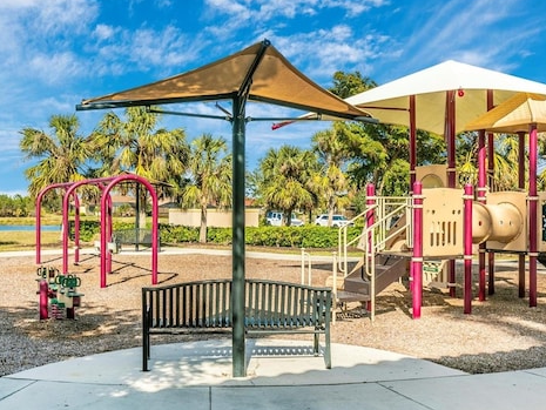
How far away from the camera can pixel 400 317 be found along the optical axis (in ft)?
30.1

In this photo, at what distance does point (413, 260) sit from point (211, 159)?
2293 centimetres

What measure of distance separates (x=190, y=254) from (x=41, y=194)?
8253 mm

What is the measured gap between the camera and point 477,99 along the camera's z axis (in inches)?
540

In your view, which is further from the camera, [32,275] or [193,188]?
[193,188]

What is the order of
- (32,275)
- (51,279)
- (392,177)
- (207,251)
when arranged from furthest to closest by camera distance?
(392,177) → (207,251) → (32,275) → (51,279)

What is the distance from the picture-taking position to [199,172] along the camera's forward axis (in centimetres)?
3090

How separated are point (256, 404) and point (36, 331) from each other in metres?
4.48

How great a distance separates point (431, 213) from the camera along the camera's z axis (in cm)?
957

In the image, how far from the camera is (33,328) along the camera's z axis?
7.65m

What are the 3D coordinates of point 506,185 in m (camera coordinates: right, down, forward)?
(13.14, -1.11, 31.14)

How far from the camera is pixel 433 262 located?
449 inches

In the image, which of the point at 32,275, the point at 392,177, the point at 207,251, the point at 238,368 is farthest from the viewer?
the point at 392,177

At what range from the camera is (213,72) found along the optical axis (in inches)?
198

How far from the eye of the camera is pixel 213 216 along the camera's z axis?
3989 cm

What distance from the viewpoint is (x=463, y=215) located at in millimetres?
9929

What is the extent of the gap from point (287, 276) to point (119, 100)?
1028cm

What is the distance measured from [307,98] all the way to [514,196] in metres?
6.83

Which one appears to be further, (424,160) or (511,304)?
(424,160)

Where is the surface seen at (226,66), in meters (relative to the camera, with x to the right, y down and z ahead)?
(-0.44, -1.27, 4.92)

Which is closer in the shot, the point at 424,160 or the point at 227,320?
the point at 227,320

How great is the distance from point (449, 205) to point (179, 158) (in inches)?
901

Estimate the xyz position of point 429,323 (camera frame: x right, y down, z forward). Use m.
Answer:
(2.49, 1.90, 8.67)
